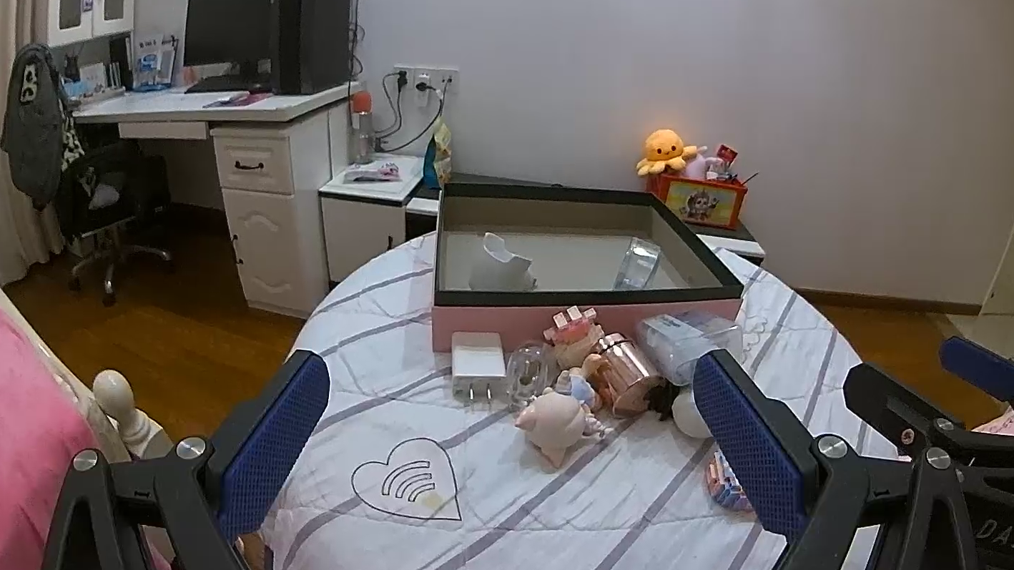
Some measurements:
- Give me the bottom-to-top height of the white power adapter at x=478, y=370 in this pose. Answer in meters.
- 0.019 metres
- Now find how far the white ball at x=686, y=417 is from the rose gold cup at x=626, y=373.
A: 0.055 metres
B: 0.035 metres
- A
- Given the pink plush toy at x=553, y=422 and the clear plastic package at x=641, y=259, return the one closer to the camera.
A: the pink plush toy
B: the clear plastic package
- A
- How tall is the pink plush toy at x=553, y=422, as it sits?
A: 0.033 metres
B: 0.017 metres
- A
